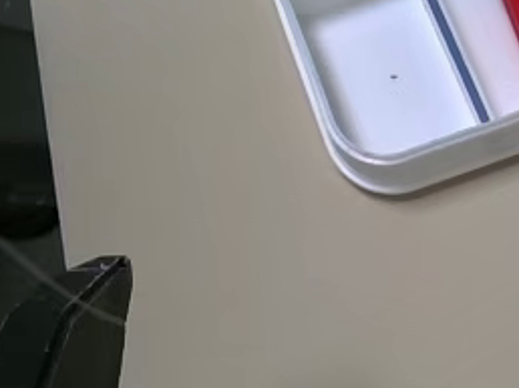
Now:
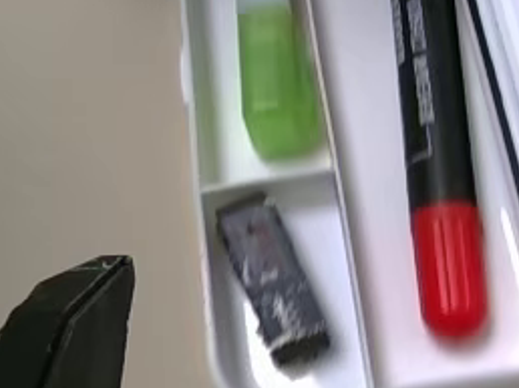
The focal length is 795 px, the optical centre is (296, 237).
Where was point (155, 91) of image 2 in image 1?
out of view
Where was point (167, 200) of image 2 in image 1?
[247, 10]
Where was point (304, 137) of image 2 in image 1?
out of view
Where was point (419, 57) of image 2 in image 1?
out of view
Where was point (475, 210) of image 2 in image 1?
out of view
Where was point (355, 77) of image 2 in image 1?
out of view
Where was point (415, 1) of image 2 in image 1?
out of view
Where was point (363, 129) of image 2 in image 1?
out of view
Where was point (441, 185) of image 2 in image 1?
out of view
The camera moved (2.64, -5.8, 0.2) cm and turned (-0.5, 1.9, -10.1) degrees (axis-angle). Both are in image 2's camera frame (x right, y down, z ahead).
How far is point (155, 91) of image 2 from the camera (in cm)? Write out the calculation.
In image 1: out of view, so can't triangulate
Depth by eye ≈ 23.5 cm
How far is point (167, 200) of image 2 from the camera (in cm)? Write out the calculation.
In image 1: (247, 10)
Lens distortion: small
With the camera's turn undone = (247, 10) rotated by (0.5, -1.9, 10.1) degrees = (262, -5)
Parallax in y = -5 − 200 = -205 px
Pixels from centre = -5 − 237 = -242 px
Depth = (focal length × move down − pixels from centre × move ahead) ÷ parallax = (795 × (-5.8) − (-242) × 0.2) ÷ (-205) = (-4611 − (-48.4)) ÷ (-205) = -4562.6 ÷ (-205) = 22.3 cm
